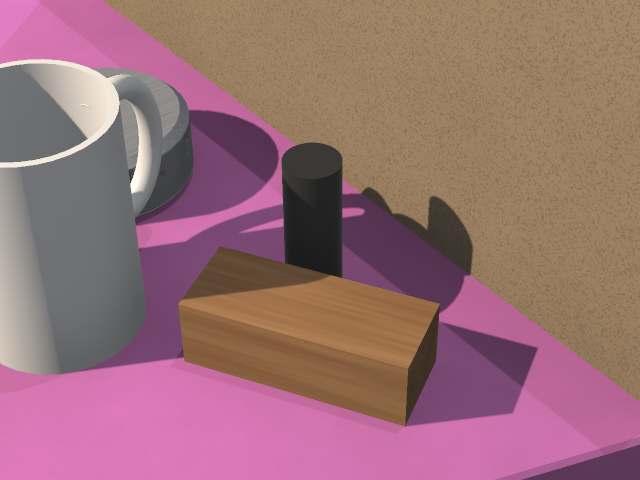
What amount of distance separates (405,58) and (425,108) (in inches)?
0.87

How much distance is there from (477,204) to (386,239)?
0.191 ft

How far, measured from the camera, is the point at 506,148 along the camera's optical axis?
49.1 centimetres

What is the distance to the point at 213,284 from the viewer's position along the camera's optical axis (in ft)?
1.63

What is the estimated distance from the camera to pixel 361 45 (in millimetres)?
541

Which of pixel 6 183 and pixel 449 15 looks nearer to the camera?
pixel 6 183

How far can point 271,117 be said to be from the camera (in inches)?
24.80

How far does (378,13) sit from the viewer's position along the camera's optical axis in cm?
52.2

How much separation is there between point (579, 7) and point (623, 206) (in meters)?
0.07

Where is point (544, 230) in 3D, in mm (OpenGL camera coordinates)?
(87, 4, -494)

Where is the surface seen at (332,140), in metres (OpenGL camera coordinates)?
(0.006, 0.046, -0.593)

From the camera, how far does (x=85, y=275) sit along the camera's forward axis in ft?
1.57

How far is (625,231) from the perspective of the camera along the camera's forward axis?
456 millimetres

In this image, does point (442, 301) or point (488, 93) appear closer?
point (488, 93)

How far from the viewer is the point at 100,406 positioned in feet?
1.61

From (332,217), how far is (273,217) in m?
0.07

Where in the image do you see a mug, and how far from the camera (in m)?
(70, 214), 0.458 m

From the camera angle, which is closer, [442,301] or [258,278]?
[258,278]
